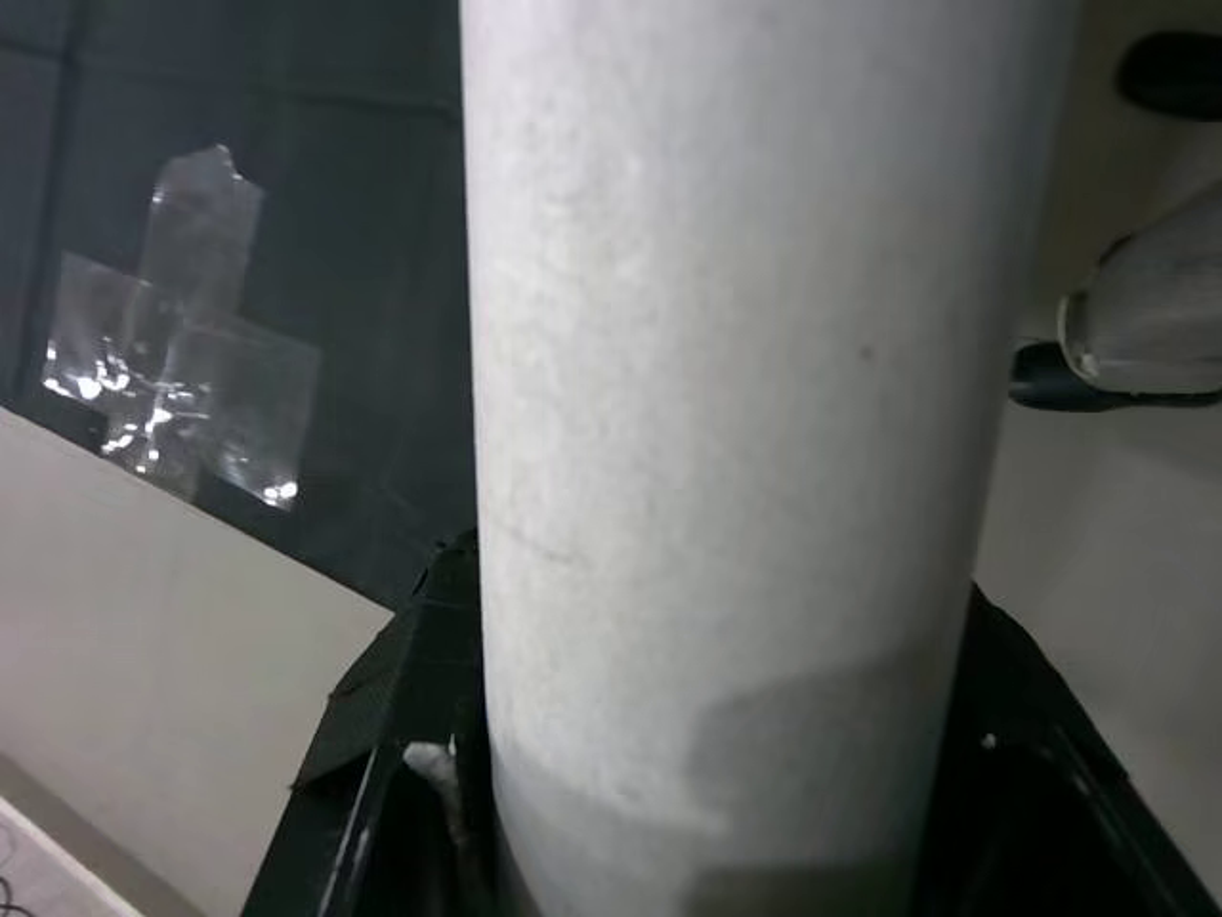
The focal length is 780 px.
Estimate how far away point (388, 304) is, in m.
0.26
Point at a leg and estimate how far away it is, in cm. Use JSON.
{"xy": [745, 384], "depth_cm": 4.9}
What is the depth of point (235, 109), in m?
0.29
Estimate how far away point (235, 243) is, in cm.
29.4
